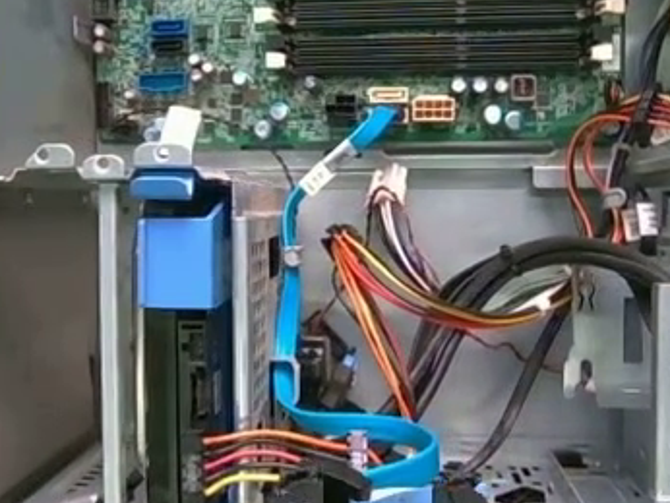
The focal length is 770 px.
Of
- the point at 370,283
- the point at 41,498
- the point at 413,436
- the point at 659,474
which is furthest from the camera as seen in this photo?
the point at 370,283

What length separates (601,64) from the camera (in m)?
0.346

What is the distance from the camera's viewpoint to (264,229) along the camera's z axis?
0.269 metres

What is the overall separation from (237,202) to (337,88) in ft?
0.453

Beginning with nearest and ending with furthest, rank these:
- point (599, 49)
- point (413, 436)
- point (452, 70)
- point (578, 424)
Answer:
point (413, 436) < point (599, 49) < point (452, 70) < point (578, 424)

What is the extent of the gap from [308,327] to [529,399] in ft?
0.367

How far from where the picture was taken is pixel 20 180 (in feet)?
0.810

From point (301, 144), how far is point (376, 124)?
6.1cm

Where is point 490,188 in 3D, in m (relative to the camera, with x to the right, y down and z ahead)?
(0.074, -0.030, 0.365)

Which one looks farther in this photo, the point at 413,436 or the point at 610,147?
the point at 610,147

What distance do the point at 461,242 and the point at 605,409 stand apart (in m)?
0.104

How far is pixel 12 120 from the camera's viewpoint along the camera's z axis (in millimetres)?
292

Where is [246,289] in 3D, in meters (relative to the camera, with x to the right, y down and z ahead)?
(-0.027, 0.011, 0.235)

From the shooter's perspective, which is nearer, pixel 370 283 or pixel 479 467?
pixel 370 283

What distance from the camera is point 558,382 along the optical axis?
0.371 meters

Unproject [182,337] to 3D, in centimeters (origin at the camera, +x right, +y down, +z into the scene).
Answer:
(-4.5, 2.6, 22.9)

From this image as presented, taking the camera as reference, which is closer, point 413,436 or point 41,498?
point 413,436

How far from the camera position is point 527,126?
35.2cm

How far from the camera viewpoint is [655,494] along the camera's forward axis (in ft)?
0.694

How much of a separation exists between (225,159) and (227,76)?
4.0cm

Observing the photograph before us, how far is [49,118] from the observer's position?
323 millimetres

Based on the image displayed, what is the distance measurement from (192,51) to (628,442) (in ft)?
0.895

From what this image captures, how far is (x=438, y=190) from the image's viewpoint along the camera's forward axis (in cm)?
36.7
